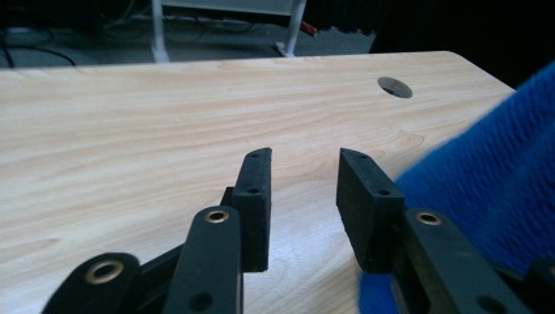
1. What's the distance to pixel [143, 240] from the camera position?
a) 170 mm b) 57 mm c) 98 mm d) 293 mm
a
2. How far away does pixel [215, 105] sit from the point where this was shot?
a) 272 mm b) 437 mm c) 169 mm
a
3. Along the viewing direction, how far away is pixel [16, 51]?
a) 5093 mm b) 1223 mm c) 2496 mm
b
